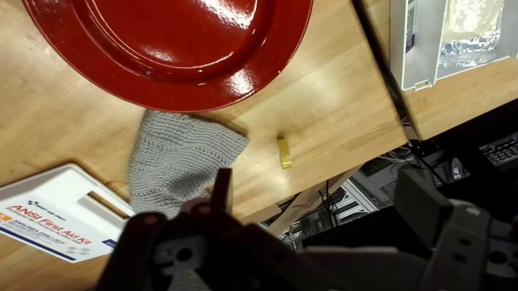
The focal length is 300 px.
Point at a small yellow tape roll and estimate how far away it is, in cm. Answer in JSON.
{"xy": [285, 156], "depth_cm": 42.5}
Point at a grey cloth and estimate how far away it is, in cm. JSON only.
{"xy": [186, 146], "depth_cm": 41.7}
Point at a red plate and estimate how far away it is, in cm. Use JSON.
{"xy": [182, 55], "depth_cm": 33.0}
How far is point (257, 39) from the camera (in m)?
0.32
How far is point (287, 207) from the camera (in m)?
2.08
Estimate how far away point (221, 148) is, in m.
0.43
